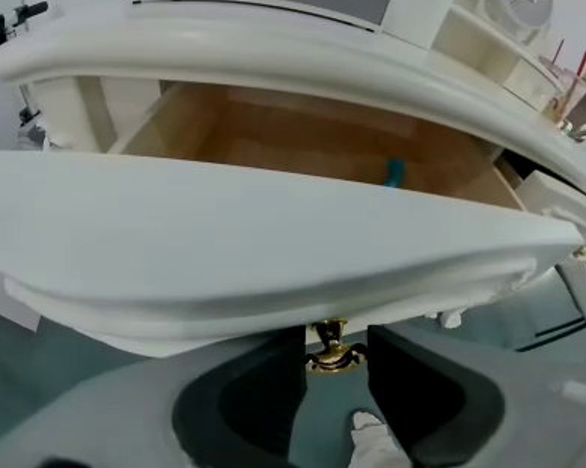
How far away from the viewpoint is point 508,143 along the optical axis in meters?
0.134

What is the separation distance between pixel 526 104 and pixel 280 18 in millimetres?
577

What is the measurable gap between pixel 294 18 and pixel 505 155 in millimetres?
262

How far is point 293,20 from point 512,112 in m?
0.192

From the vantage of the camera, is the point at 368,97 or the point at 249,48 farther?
the point at 368,97

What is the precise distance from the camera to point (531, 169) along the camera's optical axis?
0.519 feet

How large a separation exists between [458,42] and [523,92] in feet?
0.644

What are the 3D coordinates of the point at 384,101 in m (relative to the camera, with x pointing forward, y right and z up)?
(0.116, 0.053, 0.081)

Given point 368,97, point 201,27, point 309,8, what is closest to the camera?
point 201,27

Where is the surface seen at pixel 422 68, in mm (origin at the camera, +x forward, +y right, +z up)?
(103, 75, 101)

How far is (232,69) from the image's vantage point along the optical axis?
99 millimetres

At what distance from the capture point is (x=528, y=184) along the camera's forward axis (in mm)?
148

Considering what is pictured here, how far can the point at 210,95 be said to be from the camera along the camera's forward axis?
0.196 meters

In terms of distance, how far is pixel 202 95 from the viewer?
190 millimetres

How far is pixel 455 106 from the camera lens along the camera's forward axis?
0.114 meters

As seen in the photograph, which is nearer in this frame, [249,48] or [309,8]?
[249,48]

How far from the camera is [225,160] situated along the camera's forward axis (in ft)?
0.724

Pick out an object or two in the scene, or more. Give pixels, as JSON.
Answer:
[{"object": "small gold drawer knob", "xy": [330, 357]}]
